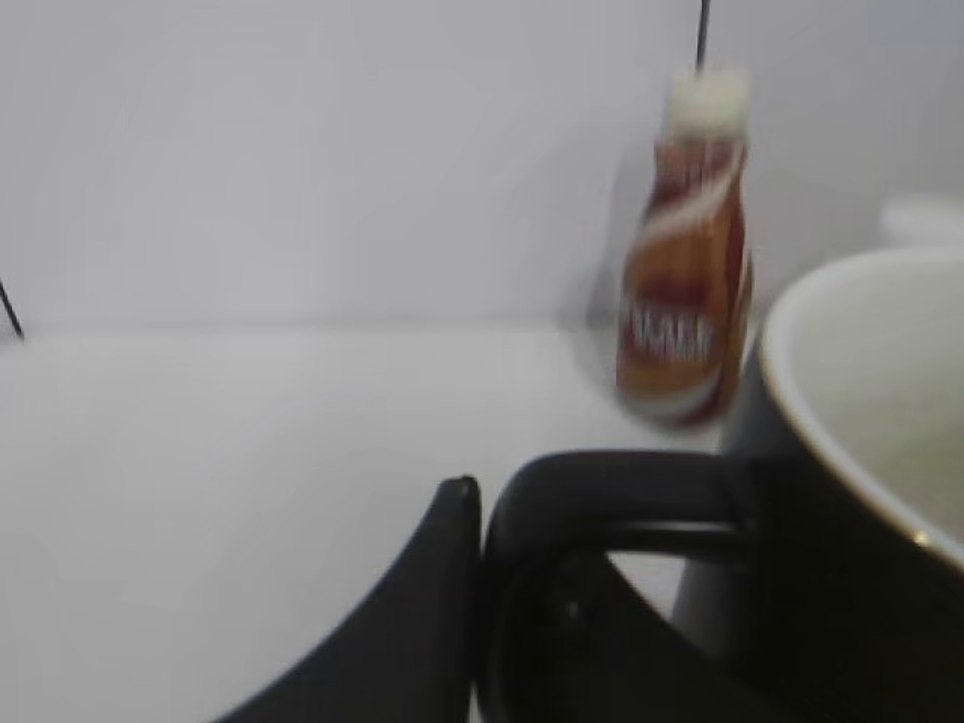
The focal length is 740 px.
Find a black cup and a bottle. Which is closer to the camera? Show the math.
Black cup: pixel (818, 610), depth ~ 8.1 cm
Bottle: pixel (687, 274), depth ~ 30.9 cm
Comparison: 8.1 < 30.9
Answer: black cup
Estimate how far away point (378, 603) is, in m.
0.08
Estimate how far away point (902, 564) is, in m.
0.07
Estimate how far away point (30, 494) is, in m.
0.33
